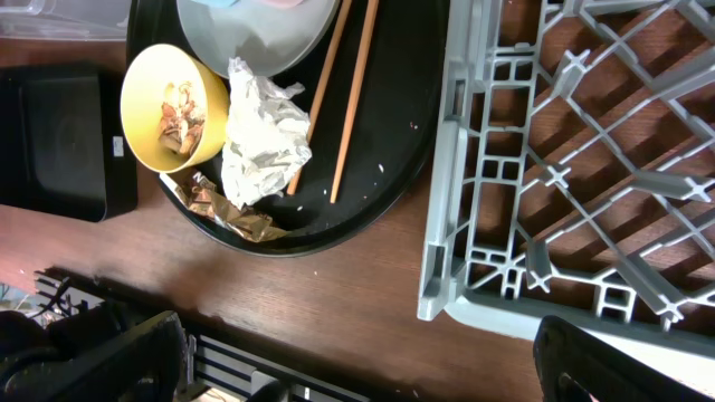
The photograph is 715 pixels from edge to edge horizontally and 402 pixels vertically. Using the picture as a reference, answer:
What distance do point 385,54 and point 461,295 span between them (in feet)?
0.65

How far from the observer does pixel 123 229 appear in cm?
47.4

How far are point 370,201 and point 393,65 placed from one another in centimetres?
11.4

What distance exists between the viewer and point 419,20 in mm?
281

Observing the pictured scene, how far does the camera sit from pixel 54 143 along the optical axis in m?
0.51

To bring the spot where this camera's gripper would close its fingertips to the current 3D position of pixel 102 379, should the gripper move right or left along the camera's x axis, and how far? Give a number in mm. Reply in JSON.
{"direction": "left", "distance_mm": 47}

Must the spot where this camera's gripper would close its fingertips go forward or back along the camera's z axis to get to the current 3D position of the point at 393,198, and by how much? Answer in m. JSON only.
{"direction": "forward", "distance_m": 0.193}

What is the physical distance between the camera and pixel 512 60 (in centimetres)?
24.3

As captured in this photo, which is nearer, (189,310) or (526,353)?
(526,353)

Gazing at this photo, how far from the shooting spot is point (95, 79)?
45.8 centimetres

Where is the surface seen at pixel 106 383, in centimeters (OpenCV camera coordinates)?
(-4.7, 3.5, 6.8)

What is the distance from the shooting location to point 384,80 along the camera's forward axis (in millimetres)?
298

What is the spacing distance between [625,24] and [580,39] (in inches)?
0.94

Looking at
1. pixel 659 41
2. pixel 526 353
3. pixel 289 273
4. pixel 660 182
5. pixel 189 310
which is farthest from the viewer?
pixel 189 310

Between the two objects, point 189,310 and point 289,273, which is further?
point 189,310

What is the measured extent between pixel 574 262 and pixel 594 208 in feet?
0.15

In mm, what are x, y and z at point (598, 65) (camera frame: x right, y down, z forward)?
(158, -88, 233)

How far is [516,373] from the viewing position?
11.13 inches

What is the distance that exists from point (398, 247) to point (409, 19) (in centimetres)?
18.6

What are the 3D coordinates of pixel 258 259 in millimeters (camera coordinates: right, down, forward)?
(-101, 63, 382)

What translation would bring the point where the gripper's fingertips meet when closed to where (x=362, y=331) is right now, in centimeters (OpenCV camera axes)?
(0.8, 8.7, 24.3)

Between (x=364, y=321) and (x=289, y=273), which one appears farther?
(x=289, y=273)

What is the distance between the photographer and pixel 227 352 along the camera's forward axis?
0.39m

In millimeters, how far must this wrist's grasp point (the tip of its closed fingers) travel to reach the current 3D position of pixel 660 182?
183

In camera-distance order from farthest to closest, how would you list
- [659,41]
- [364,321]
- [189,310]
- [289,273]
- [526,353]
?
1. [189,310]
2. [289,273]
3. [364,321]
4. [526,353]
5. [659,41]

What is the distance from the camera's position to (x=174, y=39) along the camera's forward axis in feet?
1.30

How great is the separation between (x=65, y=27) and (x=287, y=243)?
36.8 cm
